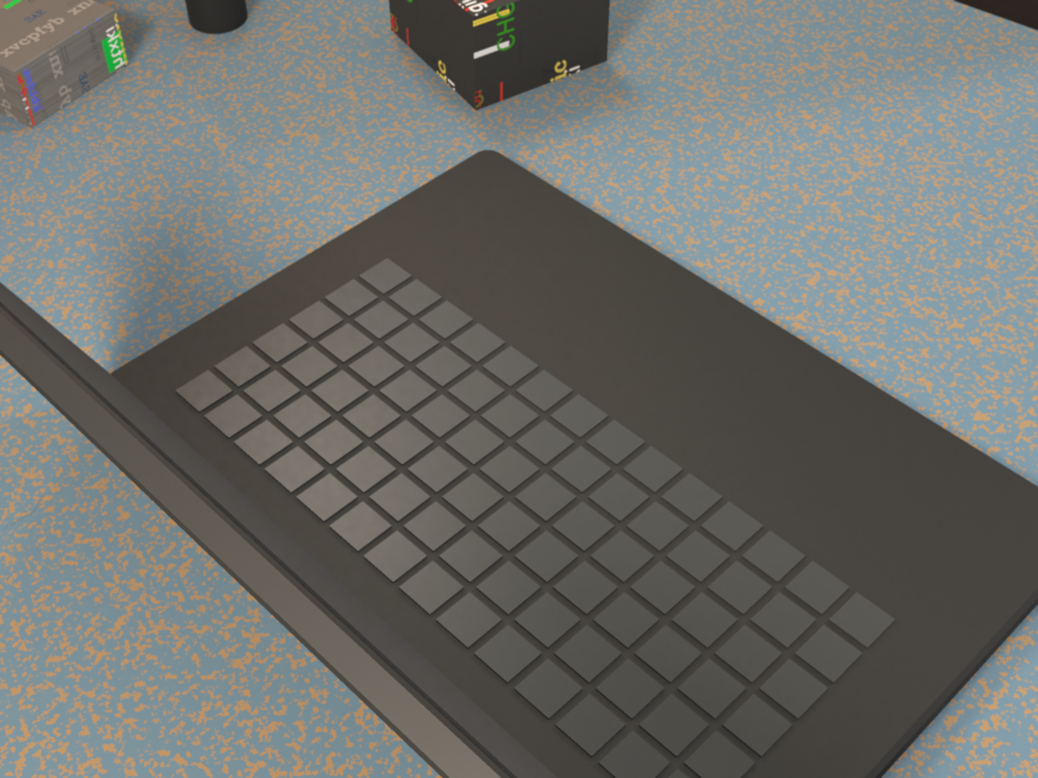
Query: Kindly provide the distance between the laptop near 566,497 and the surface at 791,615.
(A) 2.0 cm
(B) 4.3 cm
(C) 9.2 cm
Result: C
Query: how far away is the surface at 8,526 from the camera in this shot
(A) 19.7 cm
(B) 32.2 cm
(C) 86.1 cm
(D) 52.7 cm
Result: D
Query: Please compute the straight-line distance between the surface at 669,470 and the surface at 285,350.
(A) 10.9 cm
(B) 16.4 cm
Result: B
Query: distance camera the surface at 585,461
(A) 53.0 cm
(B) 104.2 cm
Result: A
